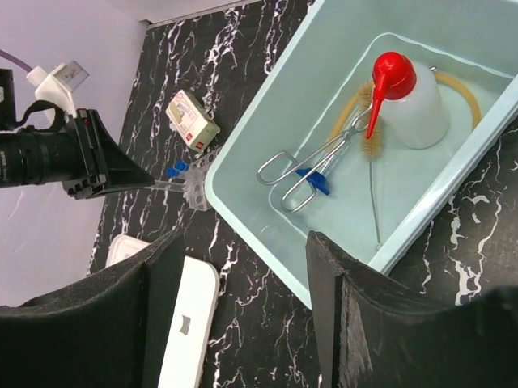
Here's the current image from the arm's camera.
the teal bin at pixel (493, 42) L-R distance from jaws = 21.6cm right
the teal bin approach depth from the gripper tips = 21.7cm
